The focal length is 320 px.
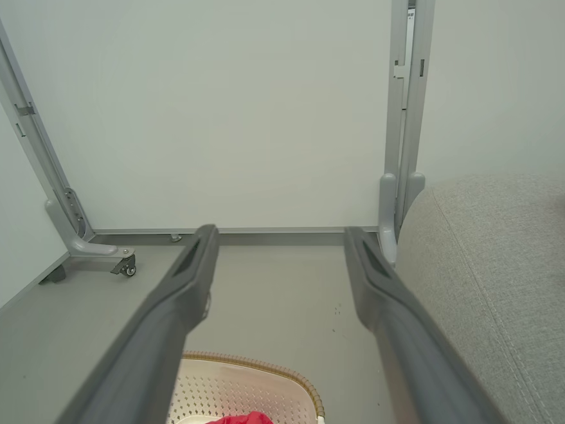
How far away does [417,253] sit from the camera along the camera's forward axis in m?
0.47

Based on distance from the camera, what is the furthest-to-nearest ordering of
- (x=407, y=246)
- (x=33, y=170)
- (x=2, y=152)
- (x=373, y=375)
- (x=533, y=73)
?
(x=33, y=170) > (x=2, y=152) > (x=533, y=73) > (x=373, y=375) > (x=407, y=246)

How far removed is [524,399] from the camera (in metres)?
0.23

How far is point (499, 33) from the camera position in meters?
0.63

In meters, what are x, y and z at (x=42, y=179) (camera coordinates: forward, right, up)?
(0.830, -0.666, 0.091)

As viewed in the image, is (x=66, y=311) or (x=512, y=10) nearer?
(x=512, y=10)

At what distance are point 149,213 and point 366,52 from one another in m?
0.75

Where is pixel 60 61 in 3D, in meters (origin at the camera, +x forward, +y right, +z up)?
(0.767, -0.573, 0.389)

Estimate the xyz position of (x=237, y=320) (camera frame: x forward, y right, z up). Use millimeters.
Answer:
(738, -107, -255)

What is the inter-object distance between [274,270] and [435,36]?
0.67 m

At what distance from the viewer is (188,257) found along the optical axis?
3.70 inches

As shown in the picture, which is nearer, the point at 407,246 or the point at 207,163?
the point at 407,246

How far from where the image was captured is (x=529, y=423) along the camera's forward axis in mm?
224

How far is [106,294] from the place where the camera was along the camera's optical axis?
86.4 cm

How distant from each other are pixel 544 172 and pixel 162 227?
93.5 centimetres

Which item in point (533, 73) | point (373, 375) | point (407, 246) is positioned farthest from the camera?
point (533, 73)

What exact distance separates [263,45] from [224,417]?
739 millimetres

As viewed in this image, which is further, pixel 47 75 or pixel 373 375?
pixel 47 75

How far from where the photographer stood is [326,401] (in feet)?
1.83

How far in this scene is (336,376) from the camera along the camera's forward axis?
0.59 m

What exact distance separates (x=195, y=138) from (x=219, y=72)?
0.18m

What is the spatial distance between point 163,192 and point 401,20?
74.4 cm

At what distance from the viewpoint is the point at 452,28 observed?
2.100 ft
